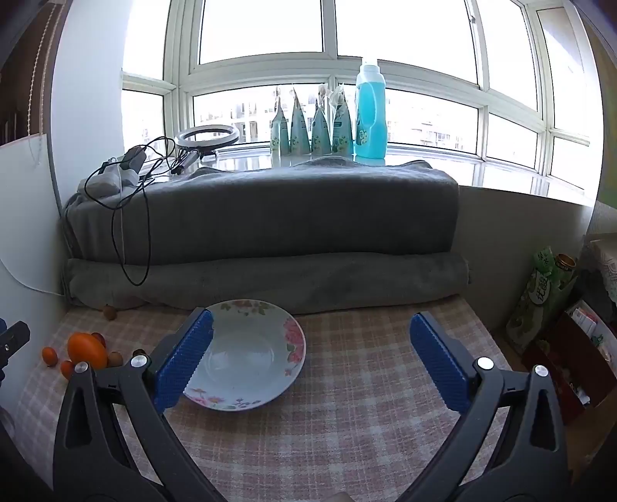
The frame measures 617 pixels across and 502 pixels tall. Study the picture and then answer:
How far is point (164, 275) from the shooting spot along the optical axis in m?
0.34

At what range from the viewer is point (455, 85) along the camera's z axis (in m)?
0.84

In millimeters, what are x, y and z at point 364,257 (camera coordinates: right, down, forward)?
(86, 22, 364)

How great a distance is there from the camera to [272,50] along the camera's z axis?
0.81m

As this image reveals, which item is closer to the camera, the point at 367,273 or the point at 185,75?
the point at 367,273

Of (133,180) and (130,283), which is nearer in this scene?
(130,283)

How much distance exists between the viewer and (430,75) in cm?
82.9

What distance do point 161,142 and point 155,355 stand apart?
110.8cm

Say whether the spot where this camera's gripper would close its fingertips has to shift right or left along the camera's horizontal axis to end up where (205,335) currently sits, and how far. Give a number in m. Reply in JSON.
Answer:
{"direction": "left", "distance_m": 0.050}

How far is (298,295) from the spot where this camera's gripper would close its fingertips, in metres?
0.23

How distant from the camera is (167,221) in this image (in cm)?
33.9

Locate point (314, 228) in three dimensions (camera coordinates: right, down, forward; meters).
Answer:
(0.006, -0.023, 0.360)

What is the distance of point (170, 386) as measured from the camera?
0.205 feet

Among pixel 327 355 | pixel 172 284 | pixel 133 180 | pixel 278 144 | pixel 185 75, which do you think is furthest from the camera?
pixel 185 75

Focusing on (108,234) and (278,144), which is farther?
(278,144)

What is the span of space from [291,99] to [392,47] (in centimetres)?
72.7

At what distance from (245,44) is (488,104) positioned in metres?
1.31

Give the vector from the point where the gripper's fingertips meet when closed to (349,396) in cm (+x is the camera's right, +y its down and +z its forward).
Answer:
(4.4, 13.9, 10.2)

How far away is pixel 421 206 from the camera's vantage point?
34.6 cm

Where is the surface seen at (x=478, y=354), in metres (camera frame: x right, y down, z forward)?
(0.242, 0.159, 0.250)

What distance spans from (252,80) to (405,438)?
120.8 cm

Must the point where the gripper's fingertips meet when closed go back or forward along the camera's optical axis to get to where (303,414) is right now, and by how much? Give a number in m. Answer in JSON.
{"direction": "forward", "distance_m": 0.083}

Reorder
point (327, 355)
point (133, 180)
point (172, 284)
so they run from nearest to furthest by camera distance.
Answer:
point (327, 355)
point (172, 284)
point (133, 180)

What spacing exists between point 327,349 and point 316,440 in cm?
13.1

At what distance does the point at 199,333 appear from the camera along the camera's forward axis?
0.300 ft

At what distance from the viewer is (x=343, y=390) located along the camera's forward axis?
0.786ft

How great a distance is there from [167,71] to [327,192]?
1071mm
